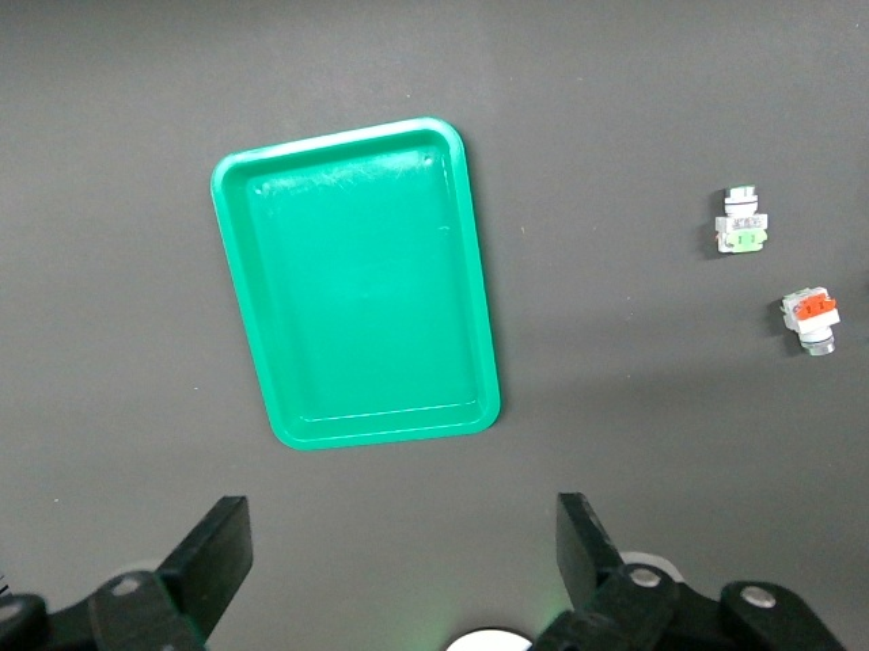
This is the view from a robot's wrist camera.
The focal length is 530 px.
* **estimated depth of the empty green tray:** 582 mm.
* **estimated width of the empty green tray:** 267 mm.
